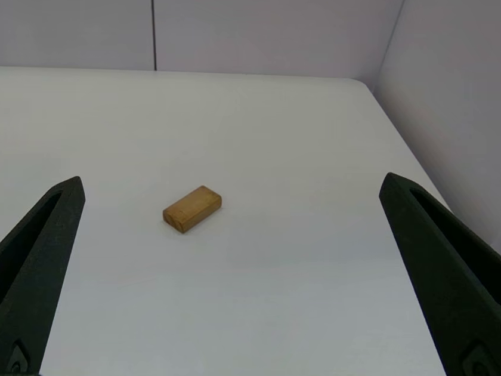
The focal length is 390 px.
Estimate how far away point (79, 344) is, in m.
0.288
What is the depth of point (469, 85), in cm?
44.8
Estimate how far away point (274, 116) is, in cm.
56.9
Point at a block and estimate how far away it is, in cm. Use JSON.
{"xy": [198, 205], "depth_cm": 38.9}
